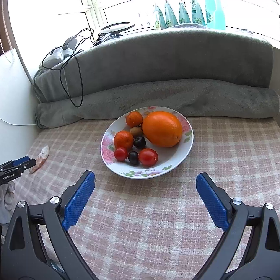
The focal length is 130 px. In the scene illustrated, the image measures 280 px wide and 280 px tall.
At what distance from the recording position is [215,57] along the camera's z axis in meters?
0.22

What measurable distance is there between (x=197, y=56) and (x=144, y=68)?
13.2cm

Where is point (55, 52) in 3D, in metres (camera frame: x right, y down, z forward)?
(-0.318, -0.321, 0.338)

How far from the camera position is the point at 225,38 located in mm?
178

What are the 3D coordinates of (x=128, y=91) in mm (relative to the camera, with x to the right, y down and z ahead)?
(-31, -124, 323)

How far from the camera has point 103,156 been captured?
0.24m

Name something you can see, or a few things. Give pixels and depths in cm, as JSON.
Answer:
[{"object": "floral plate", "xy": [178, 159], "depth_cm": 20.1}, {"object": "kiwi", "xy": [136, 131], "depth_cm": 27.3}, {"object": "grey rolled blanket", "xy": [165, 96], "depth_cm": 30.5}]

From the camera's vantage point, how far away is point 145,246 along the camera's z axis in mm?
146

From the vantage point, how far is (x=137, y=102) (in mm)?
325

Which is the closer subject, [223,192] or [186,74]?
[223,192]

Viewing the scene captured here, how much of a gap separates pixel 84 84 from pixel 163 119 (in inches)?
11.31

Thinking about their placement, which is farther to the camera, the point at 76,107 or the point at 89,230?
the point at 76,107

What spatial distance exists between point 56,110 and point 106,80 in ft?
0.79

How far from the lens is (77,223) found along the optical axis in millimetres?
187

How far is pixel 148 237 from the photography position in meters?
0.15

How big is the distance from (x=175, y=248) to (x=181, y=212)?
5.7 cm

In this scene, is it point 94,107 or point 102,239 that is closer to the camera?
point 102,239

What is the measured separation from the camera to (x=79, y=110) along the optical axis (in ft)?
1.22
